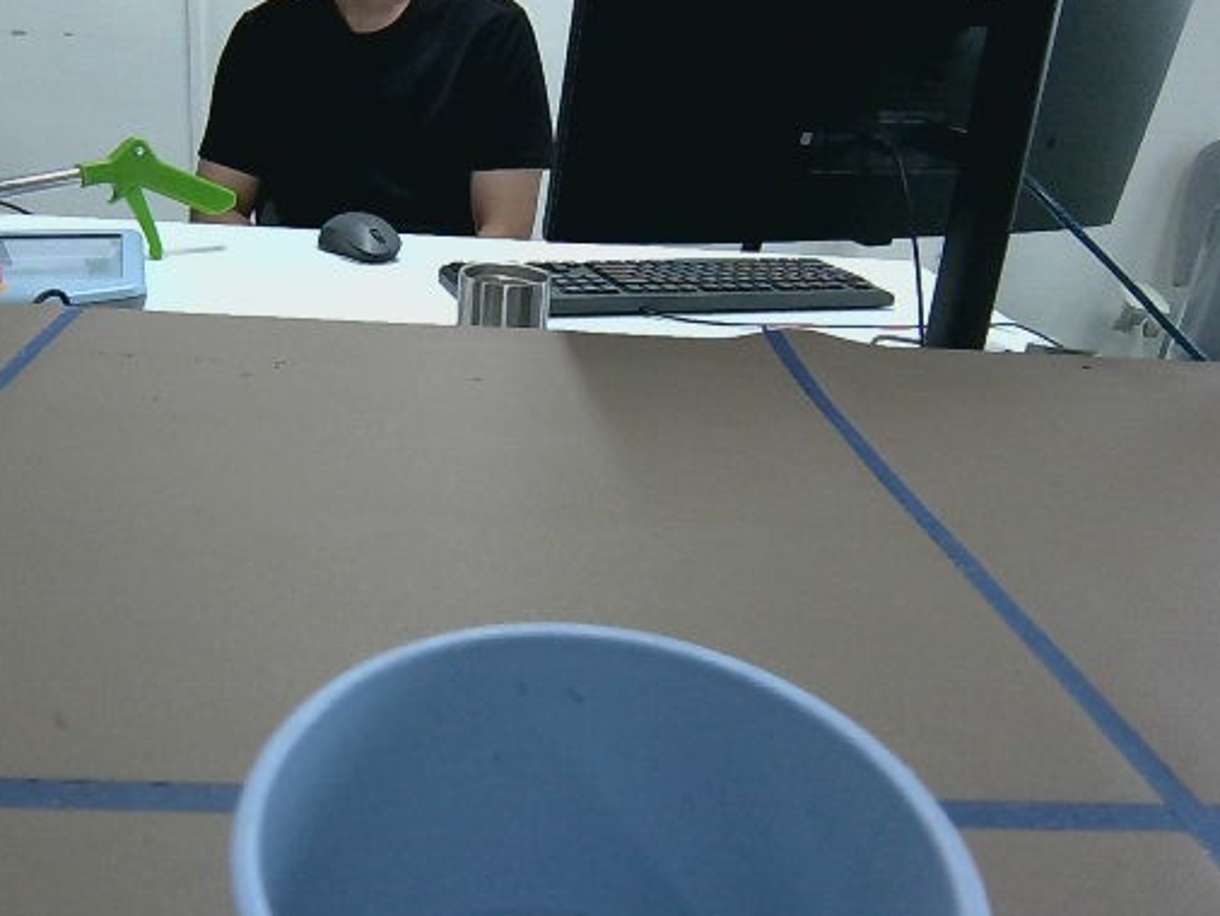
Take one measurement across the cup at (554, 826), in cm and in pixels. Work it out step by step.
Actual size ≈ 7.7 cm
Opposite edges: (235, 826), (953, 826)
Apparent size = 953 - 235 = 718 px
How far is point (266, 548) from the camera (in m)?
0.391
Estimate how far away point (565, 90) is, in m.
0.672
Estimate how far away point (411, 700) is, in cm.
14.7
